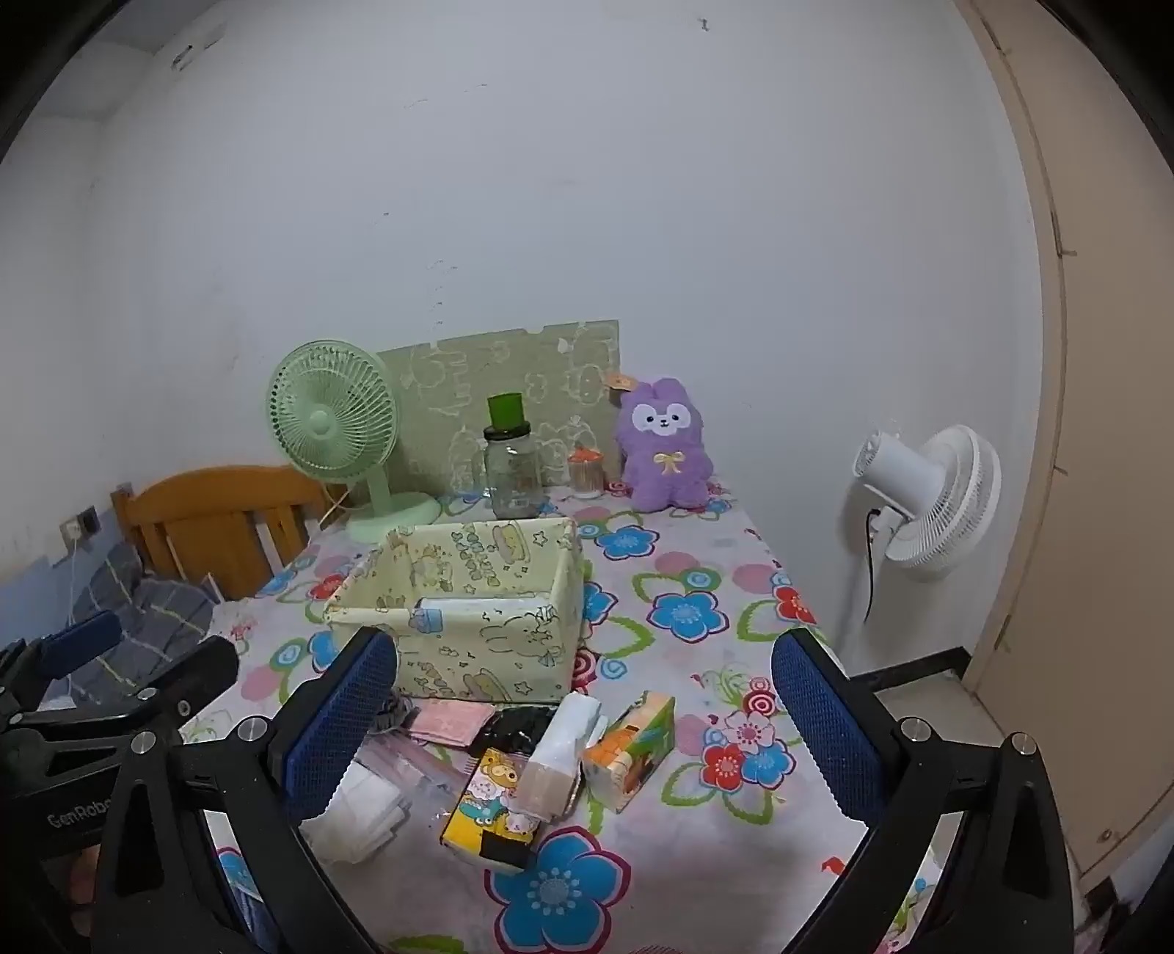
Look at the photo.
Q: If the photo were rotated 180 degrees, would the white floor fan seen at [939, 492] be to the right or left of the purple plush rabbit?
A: left
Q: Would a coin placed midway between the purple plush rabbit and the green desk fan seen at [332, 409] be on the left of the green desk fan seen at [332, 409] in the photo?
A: no
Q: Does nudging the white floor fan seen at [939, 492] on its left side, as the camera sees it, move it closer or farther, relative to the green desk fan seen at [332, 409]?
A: farther
